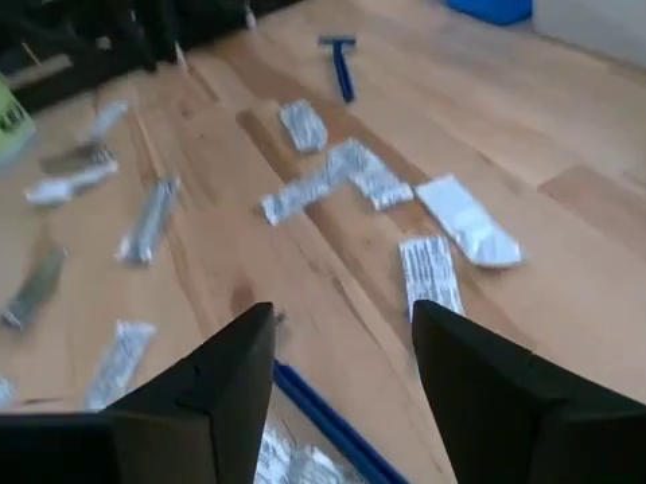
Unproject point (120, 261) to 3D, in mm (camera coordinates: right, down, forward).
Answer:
(-150, 14, 318)

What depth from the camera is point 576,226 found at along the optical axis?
0.257 m

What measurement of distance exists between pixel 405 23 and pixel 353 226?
311 millimetres

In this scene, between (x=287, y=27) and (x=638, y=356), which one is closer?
(x=638, y=356)

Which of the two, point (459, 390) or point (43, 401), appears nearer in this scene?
point (459, 390)

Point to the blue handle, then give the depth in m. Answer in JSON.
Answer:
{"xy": [326, 417], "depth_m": 0.206}

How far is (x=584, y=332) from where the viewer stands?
0.214m

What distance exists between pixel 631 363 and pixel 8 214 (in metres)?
0.481

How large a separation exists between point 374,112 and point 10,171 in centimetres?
38.7

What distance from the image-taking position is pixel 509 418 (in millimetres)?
66

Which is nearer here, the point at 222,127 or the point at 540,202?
the point at 540,202

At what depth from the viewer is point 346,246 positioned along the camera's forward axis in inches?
11.15

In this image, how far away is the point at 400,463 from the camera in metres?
0.192

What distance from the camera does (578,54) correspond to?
375 mm

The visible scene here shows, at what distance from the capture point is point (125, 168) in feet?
1.326

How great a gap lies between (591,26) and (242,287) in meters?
0.345

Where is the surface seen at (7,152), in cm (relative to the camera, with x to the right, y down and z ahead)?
(-34.3, -9.7, 45.8)

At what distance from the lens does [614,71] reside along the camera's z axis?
0.349 m
